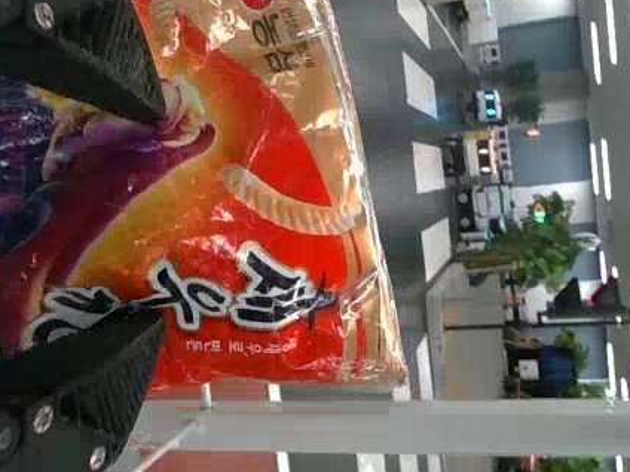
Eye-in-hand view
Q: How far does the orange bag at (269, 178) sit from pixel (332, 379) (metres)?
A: 0.065m
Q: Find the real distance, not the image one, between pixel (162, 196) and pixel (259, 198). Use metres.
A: 0.027m
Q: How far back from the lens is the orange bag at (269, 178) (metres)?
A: 0.174m
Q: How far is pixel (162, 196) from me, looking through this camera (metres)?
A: 0.172m
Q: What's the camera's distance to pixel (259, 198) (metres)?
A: 0.173m
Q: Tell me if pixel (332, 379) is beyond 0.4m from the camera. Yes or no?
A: No
